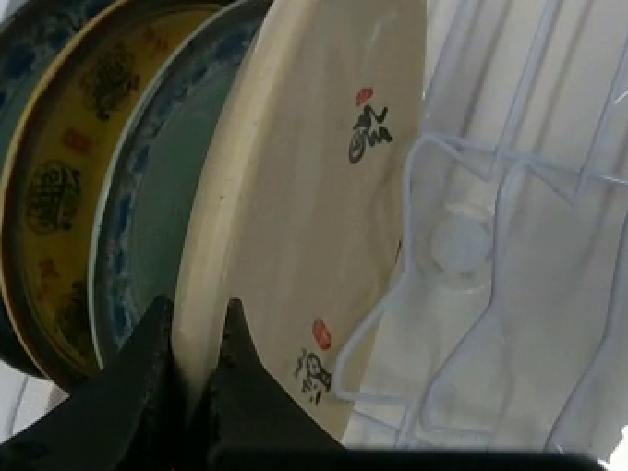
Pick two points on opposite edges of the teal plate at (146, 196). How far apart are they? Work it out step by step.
True size ~ 9.6 cm
Edge pixels: (98, 358), (214, 15)
Size in the image = sqrt((214 - 98)**2 + (358 - 15)**2) = 362 px
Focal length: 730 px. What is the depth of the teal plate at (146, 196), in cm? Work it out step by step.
Depth = focal length * true size / size in the image = 730 * 9.6 / 362 = 19.4 cm
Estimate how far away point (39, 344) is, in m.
0.22
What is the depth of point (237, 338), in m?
0.12
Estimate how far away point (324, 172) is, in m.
0.18
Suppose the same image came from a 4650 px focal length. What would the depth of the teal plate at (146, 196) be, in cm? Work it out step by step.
Depth = focal length * true size / size in the image = 4650 * 9.6 / 362 = 123.3 cm
